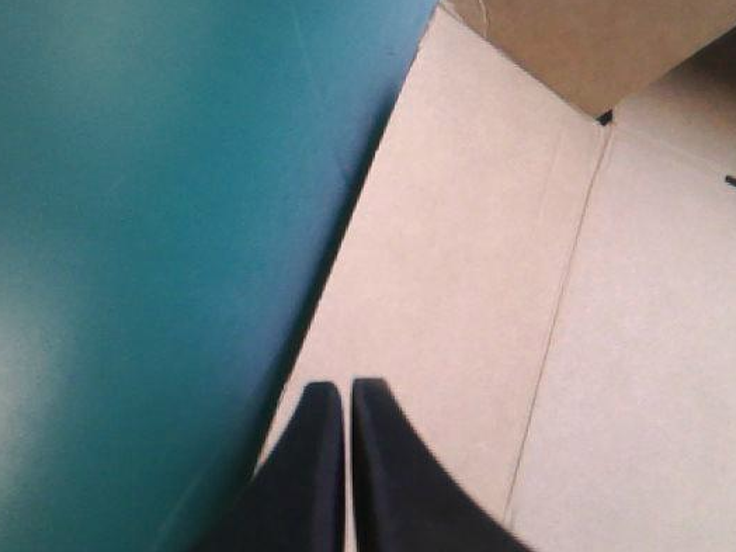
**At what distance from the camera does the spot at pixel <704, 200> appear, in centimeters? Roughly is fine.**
31

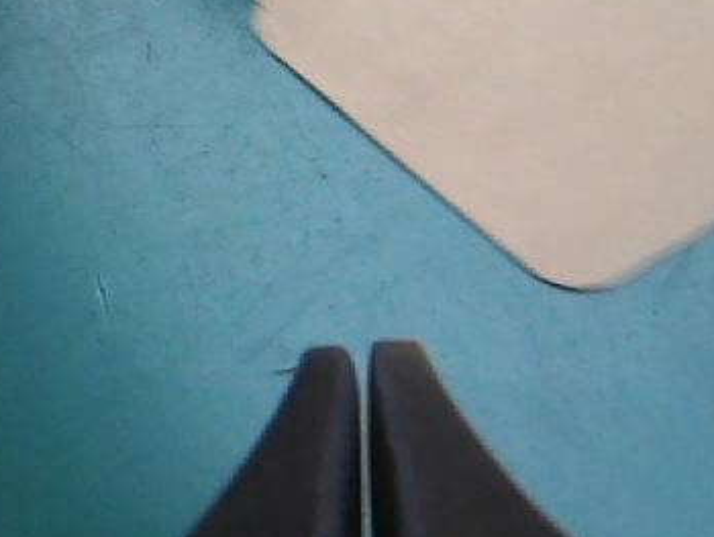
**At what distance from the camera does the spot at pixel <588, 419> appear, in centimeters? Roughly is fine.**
24

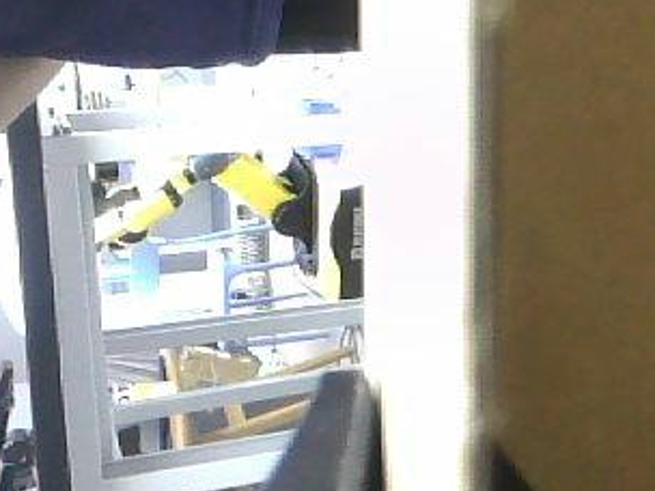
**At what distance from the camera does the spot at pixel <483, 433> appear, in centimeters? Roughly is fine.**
8

